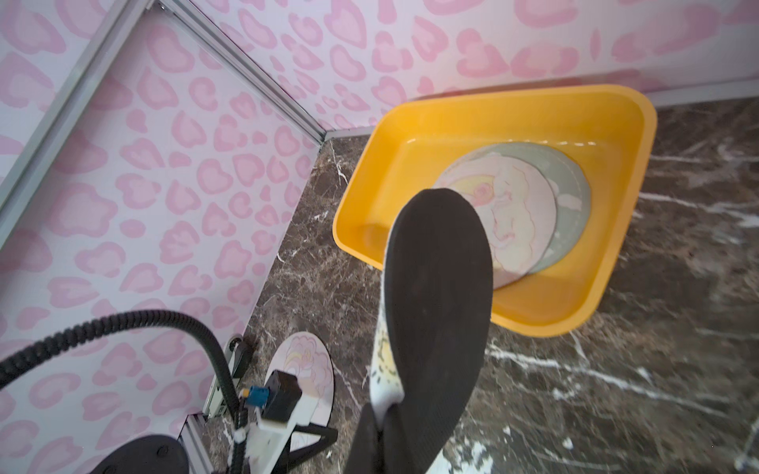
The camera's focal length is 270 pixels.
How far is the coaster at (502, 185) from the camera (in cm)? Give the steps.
Real size ≈ 17.5 cm
Edges: (472, 152), (537, 262)
Apparent size = √((537 - 472)² + (262 - 152)²) = 128 px
Distance from the camera = focal length × real size / apparent size = 270 × 17.5 / 128 = 36.9 cm
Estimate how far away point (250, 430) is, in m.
0.255
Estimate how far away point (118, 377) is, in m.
0.523
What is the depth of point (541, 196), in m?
0.319
